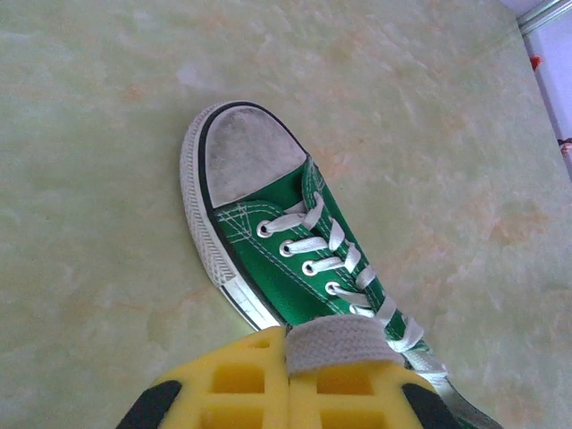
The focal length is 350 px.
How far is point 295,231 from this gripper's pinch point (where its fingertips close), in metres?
0.099

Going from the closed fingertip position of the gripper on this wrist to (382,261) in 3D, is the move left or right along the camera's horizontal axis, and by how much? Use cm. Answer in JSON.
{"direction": "right", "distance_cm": 7.6}

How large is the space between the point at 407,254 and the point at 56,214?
0.253 metres

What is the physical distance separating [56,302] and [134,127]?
101mm

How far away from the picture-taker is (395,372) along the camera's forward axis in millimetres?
67

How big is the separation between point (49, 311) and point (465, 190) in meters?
0.379

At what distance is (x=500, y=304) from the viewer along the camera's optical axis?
0.356 metres

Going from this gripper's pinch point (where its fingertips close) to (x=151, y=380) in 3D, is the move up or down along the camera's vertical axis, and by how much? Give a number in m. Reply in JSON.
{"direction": "down", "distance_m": 0.052}

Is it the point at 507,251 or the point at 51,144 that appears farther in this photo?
the point at 507,251

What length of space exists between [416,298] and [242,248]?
0.175 m

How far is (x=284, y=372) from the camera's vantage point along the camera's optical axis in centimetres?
6.7

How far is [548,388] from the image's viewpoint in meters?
0.362

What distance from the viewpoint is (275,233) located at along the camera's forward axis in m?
0.192

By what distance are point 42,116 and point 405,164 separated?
0.282m

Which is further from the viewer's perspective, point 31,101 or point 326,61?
point 326,61

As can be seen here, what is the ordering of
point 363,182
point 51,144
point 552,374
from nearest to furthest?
point 51,144
point 363,182
point 552,374

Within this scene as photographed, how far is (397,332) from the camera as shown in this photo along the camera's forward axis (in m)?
0.171

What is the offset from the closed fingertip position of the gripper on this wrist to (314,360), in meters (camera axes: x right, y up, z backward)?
(0.005, 0.000, 0.024)

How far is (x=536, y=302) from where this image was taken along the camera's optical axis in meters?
0.398

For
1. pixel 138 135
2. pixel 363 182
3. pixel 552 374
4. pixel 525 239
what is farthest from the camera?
pixel 525 239

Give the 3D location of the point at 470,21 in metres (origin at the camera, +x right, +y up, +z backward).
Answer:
(0.274, 0.286, -0.516)

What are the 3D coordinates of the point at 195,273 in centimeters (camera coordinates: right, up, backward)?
(-5.1, -3.3, -19.7)

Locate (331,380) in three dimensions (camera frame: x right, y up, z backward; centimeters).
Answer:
(0.9, -3.4, -7.2)

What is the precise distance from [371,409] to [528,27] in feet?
2.748

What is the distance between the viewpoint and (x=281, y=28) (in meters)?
0.289

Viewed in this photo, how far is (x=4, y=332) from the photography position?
0.146 meters

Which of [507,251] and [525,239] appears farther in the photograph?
[525,239]
